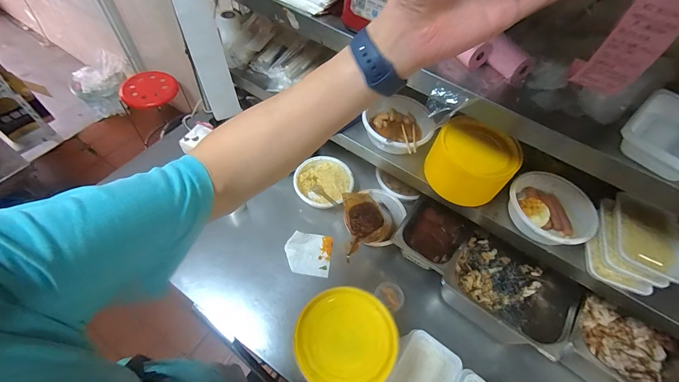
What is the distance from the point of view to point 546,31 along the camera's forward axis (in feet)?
1.961

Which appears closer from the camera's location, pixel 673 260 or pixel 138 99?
pixel 673 260

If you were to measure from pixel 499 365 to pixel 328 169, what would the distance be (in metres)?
0.665

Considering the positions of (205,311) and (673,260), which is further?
(205,311)

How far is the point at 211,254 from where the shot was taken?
839mm

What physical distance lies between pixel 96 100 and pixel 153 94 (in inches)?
31.51

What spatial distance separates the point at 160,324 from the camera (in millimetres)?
1520

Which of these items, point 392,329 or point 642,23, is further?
point 392,329

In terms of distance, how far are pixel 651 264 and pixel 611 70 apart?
40.1 cm

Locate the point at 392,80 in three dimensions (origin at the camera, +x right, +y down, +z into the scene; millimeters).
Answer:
(46, -95, 276)

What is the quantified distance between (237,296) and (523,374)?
27.31 inches

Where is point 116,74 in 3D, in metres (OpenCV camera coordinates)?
(-1.580, -0.827, 2.257)

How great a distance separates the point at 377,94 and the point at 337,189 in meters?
0.635

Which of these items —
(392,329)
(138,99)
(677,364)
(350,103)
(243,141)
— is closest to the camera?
(350,103)

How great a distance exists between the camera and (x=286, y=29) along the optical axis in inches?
37.78

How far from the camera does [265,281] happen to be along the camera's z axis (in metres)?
0.805

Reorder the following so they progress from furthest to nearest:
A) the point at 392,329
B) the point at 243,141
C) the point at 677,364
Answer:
1. the point at 677,364
2. the point at 392,329
3. the point at 243,141

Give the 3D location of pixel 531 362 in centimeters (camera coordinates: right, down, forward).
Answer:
(45.4, 40.6, 75.2)

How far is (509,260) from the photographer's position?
0.886 m

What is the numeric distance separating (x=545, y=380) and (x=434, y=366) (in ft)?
0.993

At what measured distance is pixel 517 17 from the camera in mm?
244

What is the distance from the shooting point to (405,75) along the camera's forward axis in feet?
0.898

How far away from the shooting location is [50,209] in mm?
239
